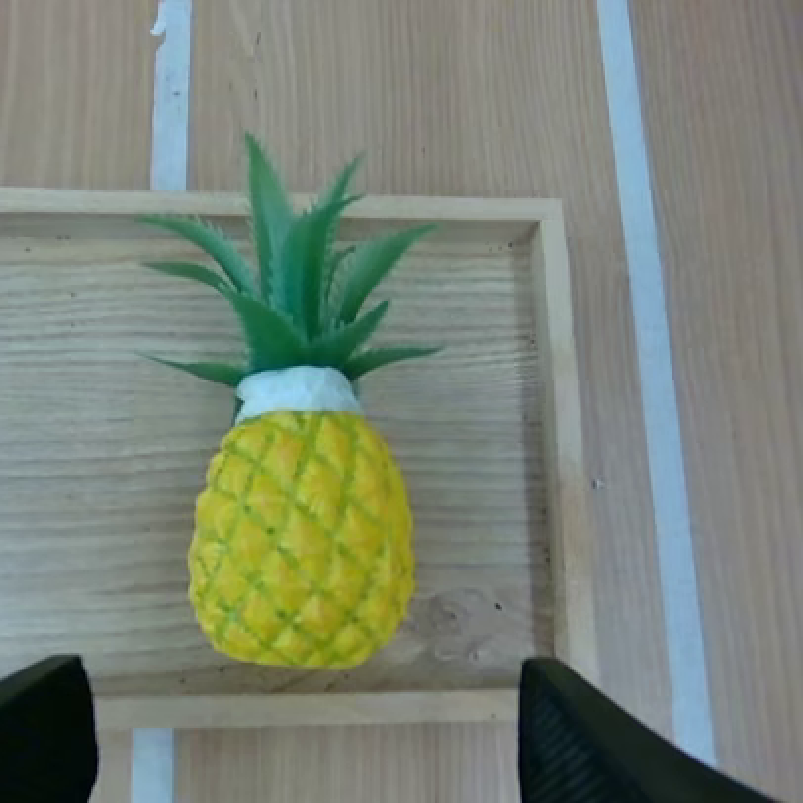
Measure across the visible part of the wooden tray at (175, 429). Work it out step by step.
Real size ~ 15.6 cm
Endpoints: (175, 194), (175, 724)
Apparent size = 724 - 194 = 530 px
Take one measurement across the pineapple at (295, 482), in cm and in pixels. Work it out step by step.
Real size ~ 11.6 cm
Endpoints: (288, 197), (301, 666)
Apparent size = sqrt((301 - 288)**2 + (666 - 197)**2) = 469 px
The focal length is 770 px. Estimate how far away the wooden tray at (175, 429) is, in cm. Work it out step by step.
Distance = focal length * real size / apparent size = 770 * 15.6 / 530 = 22.7 cm
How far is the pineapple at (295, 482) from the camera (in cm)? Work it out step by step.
Distance = focal length * real size / apparent size = 770 * 11.6 / 469 = 19.0 cm
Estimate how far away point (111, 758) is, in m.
0.223
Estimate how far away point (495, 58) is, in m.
0.278
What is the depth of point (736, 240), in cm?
27.0
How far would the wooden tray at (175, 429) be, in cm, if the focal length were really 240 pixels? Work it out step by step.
Distance = focal length * real size / apparent size = 240 * 15.6 / 530 = 7.1 cm
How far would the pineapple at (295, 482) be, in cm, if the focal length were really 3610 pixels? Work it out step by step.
Distance = focal length * real size / apparent size = 3610 * 11.6 / 469 = 89.3 cm
